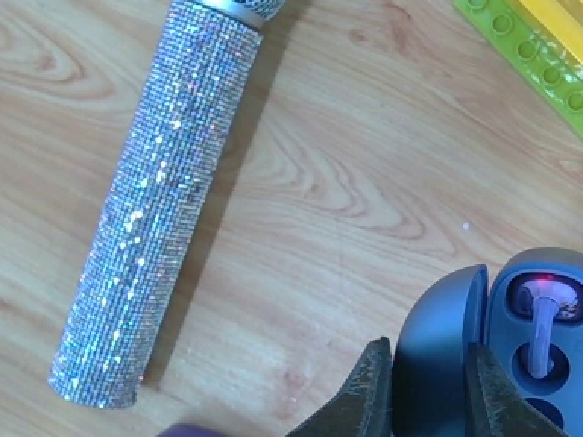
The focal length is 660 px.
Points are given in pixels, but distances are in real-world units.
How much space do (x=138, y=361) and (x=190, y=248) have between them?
60 mm

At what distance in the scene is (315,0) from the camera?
1.069ft

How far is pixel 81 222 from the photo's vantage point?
0.359 meters

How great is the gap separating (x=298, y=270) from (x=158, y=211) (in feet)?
0.224

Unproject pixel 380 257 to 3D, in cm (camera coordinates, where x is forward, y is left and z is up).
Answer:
(31.3, -4.2, -1.8)

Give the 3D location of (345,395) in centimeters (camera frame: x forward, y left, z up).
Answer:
(10.7, -0.9, -2.9)

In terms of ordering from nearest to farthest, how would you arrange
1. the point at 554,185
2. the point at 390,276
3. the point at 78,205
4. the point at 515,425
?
the point at 515,425 < the point at 554,185 < the point at 390,276 < the point at 78,205

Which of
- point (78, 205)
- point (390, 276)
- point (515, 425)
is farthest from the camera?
point (78, 205)

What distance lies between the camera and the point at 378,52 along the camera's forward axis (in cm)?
31.6

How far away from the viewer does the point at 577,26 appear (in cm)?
25.4

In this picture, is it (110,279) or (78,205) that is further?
(78,205)

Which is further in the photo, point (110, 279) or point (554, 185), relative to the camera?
point (110, 279)

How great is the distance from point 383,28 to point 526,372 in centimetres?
21.7

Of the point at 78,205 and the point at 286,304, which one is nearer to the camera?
the point at 286,304

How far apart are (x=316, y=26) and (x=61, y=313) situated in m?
0.192

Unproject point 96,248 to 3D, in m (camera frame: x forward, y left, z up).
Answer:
(0.315, 0.084, -0.014)

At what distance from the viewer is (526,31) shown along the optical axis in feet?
0.937

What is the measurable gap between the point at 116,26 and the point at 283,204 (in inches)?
4.73

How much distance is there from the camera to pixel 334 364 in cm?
31.8

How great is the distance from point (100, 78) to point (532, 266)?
275 mm

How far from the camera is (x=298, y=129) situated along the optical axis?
1.072 feet

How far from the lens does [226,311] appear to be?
335mm

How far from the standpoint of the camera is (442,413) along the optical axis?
0.125 m
